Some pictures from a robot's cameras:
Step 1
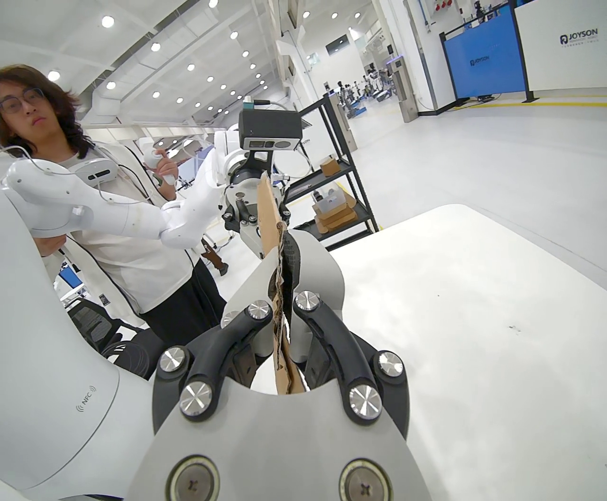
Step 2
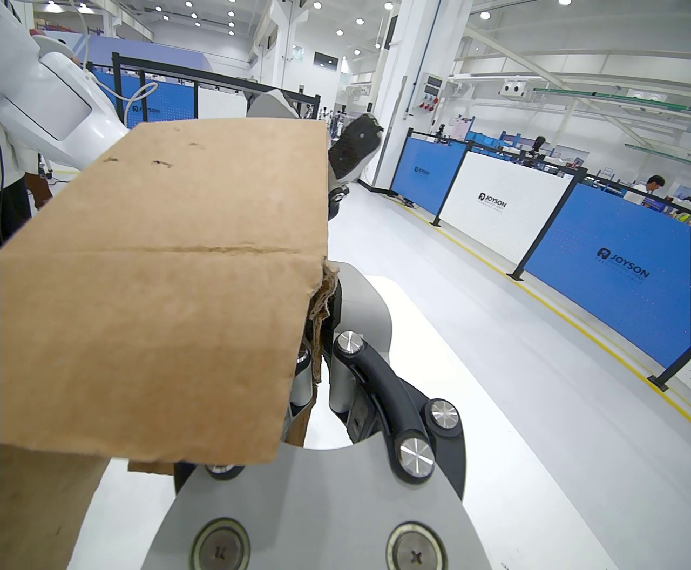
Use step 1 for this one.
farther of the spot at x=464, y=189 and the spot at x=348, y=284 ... the spot at x=464, y=189
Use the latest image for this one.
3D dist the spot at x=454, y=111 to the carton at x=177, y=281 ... 662.2 centimeters
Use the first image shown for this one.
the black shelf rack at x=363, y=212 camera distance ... 141.5 centimeters
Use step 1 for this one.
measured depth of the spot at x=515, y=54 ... 221.9 centimeters
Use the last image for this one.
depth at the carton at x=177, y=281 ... 5.9 centimeters
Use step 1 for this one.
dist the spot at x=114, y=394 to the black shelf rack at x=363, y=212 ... 134.4 centimeters
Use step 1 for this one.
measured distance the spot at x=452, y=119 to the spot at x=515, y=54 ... 101.6 centimeters
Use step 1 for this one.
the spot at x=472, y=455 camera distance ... 22.8 centimeters
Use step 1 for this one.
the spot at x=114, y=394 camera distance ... 35.2 centimeters
